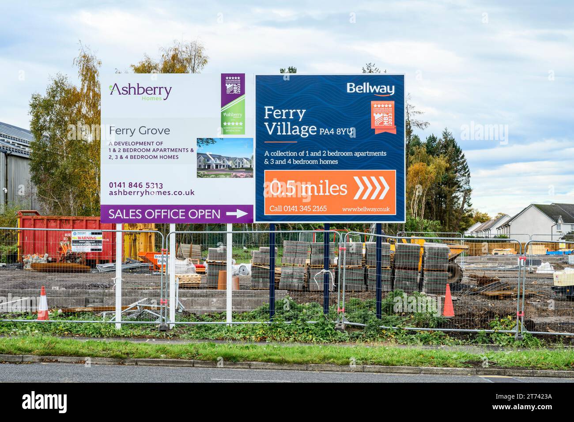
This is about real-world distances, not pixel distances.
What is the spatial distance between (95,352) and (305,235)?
8.44 m

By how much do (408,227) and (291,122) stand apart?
37486mm

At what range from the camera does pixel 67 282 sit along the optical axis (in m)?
15.7

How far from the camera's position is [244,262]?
42.9 ft

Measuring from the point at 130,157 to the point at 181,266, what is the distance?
23.2ft

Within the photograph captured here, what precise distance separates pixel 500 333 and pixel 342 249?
364cm

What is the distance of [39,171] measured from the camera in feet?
148

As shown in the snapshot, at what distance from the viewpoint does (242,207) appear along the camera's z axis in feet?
36.9

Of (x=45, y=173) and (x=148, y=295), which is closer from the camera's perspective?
(x=148, y=295)

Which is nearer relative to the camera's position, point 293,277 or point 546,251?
point 293,277

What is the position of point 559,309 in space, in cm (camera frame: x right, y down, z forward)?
(761, 274, 1438)

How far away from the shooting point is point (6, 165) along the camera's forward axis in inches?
1912

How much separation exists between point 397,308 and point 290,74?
582 centimetres

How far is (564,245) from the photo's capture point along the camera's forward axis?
3600 centimetres

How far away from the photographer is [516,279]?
20.6 m

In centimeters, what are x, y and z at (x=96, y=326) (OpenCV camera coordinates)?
(-406, 247, 1100)

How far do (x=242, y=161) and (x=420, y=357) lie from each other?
5369 millimetres

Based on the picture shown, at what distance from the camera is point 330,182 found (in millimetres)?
11109

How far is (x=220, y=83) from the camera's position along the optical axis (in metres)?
11.2

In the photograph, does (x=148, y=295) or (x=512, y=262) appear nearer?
(x=148, y=295)
